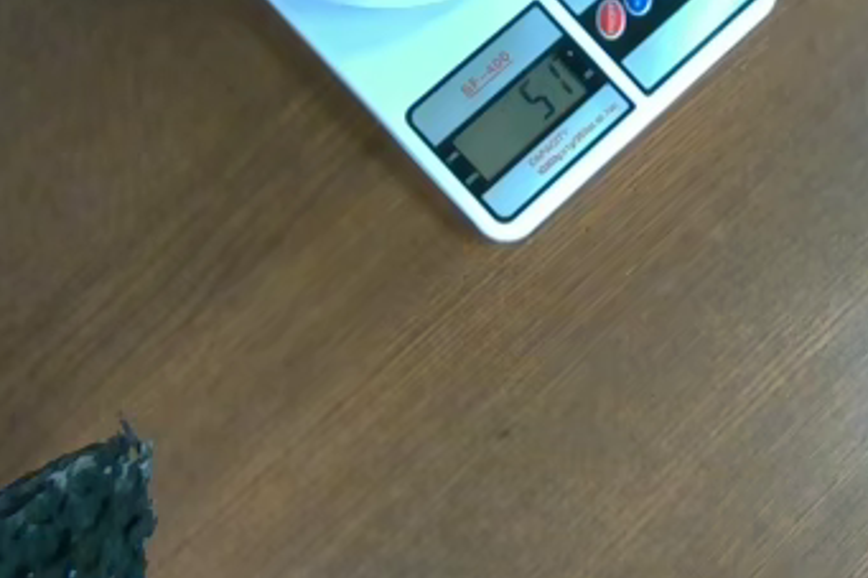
> In this wrist-cam shot, is the scale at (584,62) on the left or the right side of the fingers?
[1] right
[2] left
1
> Give me the depth of the scale.
[1] 315 mm
[2] 44 mm
[3] 85 mm
[4] 164 mm
1
